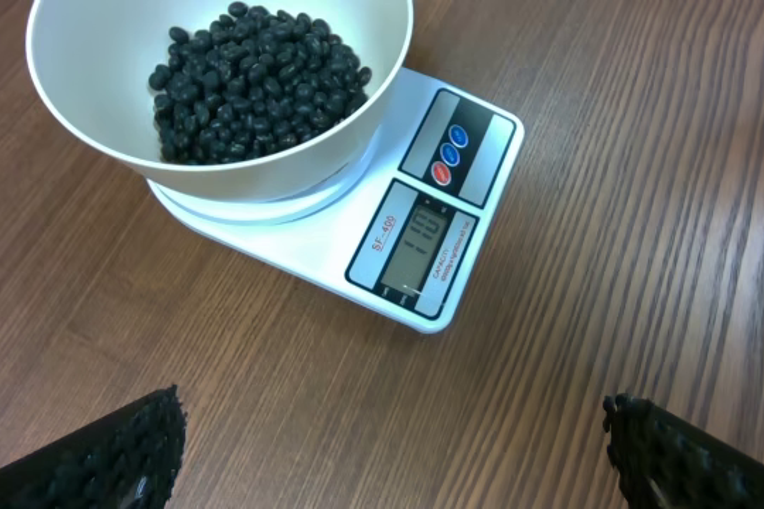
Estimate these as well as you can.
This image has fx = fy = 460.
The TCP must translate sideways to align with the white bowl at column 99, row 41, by 6 inches to the left.
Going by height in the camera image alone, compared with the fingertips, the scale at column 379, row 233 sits higher.
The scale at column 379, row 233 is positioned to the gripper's left.
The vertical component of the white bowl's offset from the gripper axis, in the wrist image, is 3 inches up.
